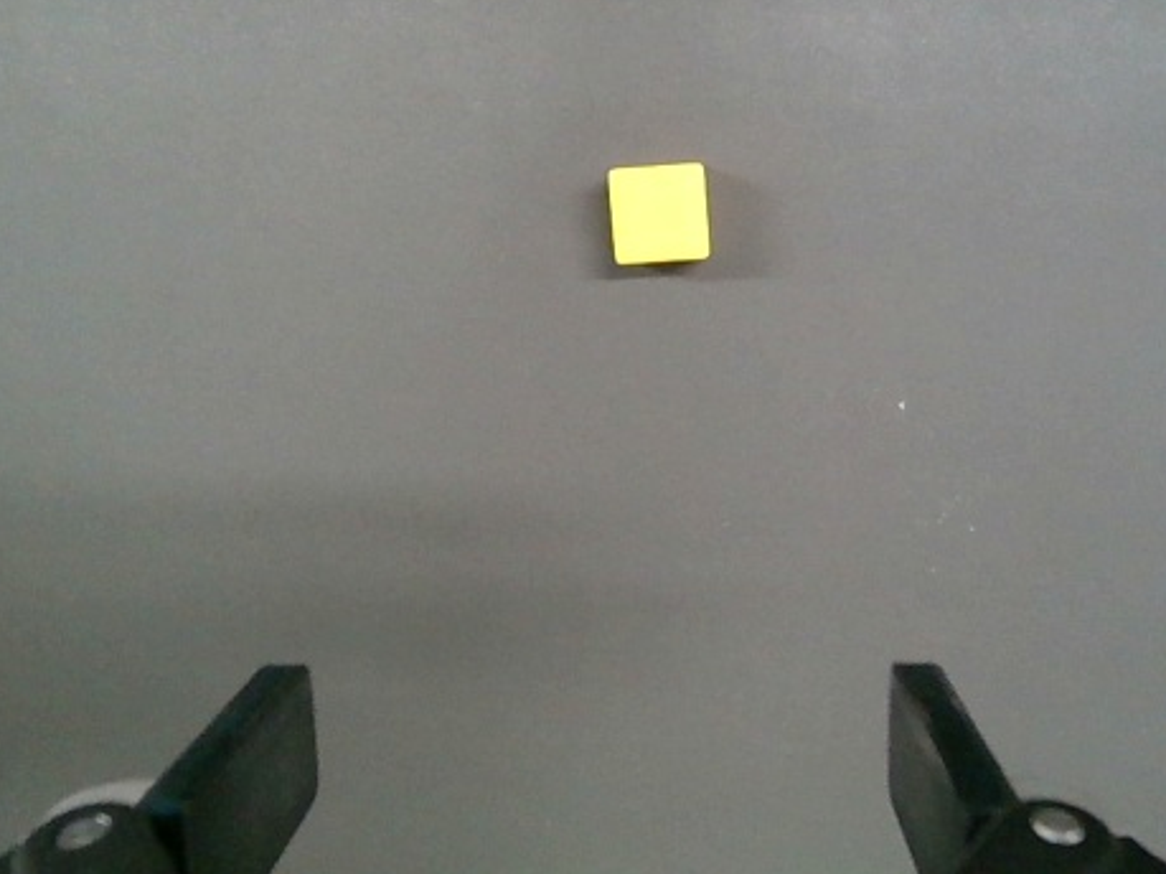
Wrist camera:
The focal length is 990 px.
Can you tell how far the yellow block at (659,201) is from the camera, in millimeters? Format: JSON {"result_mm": 511}
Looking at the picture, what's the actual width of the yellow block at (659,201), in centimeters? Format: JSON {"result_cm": 5}
